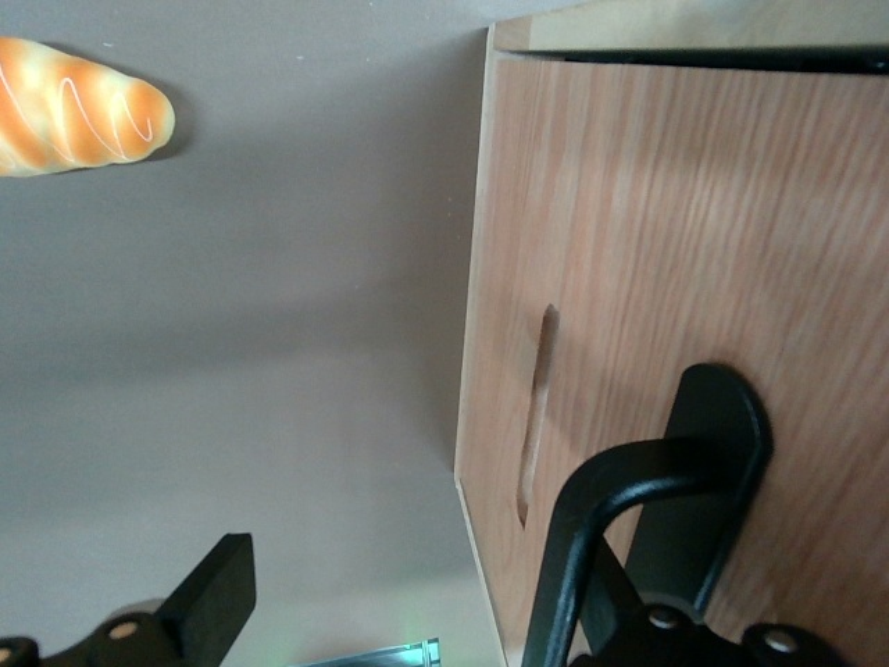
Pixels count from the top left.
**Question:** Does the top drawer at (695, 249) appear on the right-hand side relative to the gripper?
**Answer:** Yes.

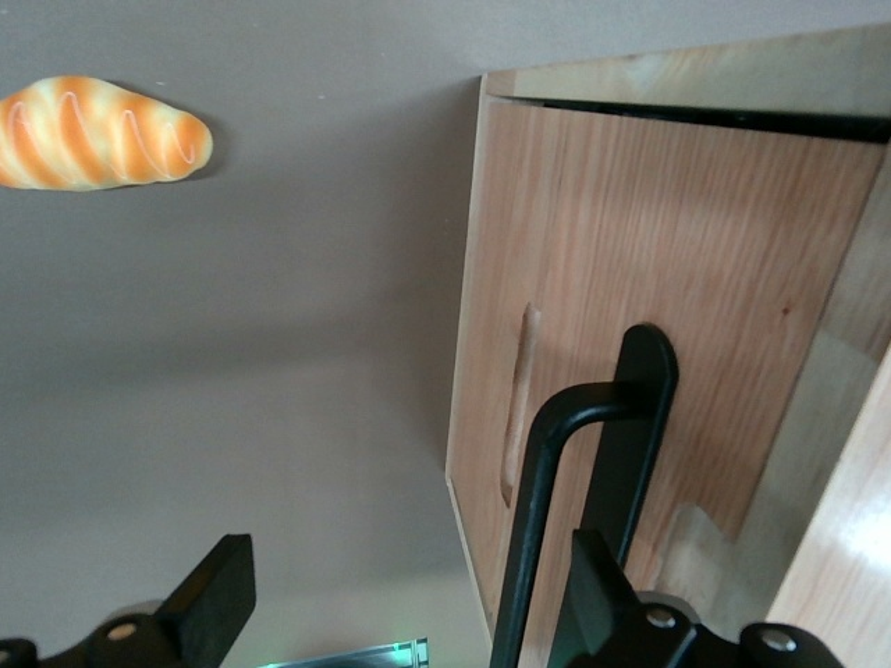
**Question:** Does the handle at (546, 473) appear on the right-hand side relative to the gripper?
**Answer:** Yes.

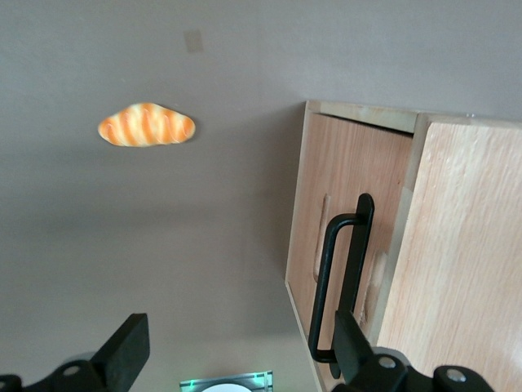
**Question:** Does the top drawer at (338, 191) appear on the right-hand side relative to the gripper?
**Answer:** Yes.

